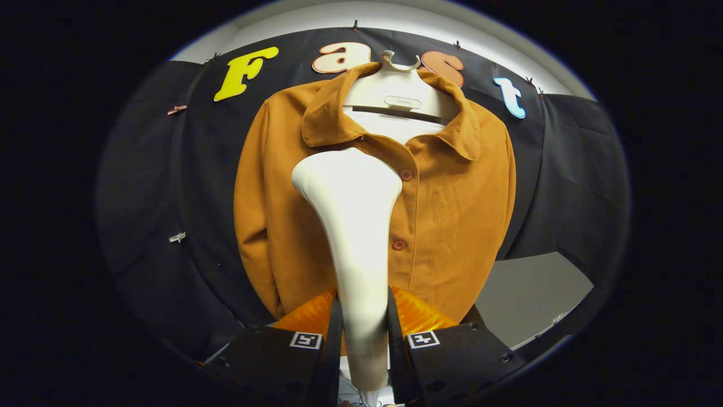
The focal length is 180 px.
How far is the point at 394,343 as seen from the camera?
0.216 feet

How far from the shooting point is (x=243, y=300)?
2.468 ft

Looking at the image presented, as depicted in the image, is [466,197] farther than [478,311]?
No

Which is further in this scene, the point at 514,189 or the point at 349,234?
the point at 514,189

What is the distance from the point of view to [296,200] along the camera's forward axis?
0.205 m

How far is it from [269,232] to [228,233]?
1.943 feet

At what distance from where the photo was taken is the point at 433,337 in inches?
2.39

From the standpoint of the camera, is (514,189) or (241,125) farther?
(241,125)

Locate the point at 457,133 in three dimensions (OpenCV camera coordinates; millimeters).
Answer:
(111, -107, 186)

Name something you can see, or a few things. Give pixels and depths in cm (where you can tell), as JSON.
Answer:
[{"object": "white garment steamer", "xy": [353, 226], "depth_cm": 11.8}, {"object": "grey tabletop", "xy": [531, 294]}, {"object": "orange-brown button-up jacket", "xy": [452, 215], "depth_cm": 22.8}, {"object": "white hanger", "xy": [399, 90]}]

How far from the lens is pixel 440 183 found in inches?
8.65

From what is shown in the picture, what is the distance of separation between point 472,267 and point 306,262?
0.799ft

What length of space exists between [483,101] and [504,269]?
76.7 centimetres

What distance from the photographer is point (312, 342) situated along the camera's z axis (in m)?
0.059

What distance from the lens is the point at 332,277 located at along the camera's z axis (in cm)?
23.0

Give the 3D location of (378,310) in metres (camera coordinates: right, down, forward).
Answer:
(0.008, 0.074, 0.105)

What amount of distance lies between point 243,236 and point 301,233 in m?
0.086

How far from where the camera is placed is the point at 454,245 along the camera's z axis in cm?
23.5
